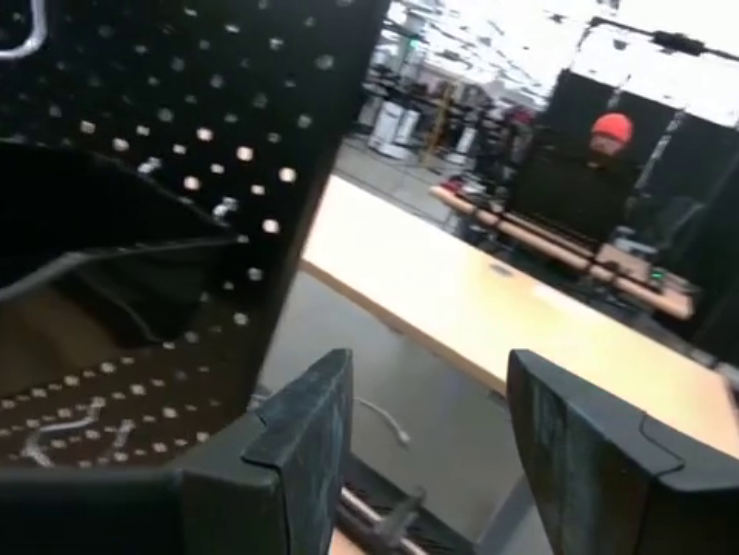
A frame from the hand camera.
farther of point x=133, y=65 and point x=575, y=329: point x=575, y=329
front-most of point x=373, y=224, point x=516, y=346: point x=516, y=346
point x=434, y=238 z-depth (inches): 60.7
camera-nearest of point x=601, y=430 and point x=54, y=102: point x=601, y=430
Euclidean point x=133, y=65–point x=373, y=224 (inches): 47.1
